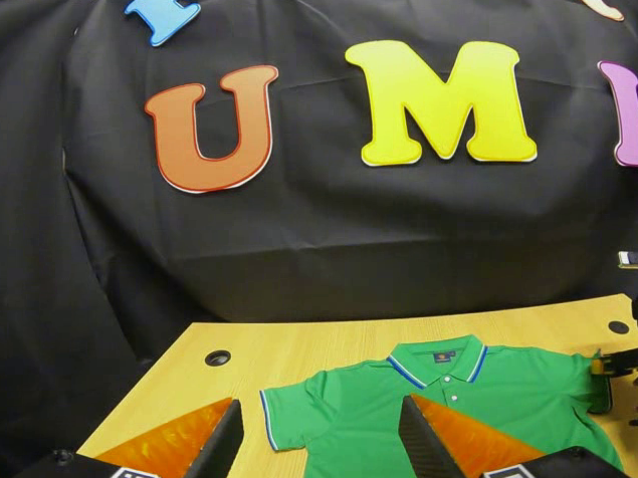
(1) How far is pixel column 589, row 229 from where the picture was taken? (Unit: inches)
Solution: 18.9
(2) I want to know how far pixel column 423, row 42 is from the camera. (Unit: inches)
Solution: 19.2
(3) Can you tell me whether pixel column 369, row 126 or pixel column 454, row 348 is closer to the camera?
Solution: pixel column 454, row 348
(4) Pixel column 337, row 206 further away than pixel column 291, row 370? True or false?
Solution: true
(5) Work out how far pixel column 414, row 98 is from the camera's viewpoint. (Unit: inches)
Solution: 20.3
(6) Distance of pixel column 423, row 42 relative to pixel column 369, row 126? (Unit: inches)
Solution: 9.3
(7) Give an estimate of the distance between pixel column 414, row 98 and pixel column 454, row 348. (Unit: inches)
Solution: 19.7
(8) Estimate, in the real 3D scene, the distance from pixel column 337, row 206 to pixel column 589, row 229. (Unit: inches)
Solution: 20.6
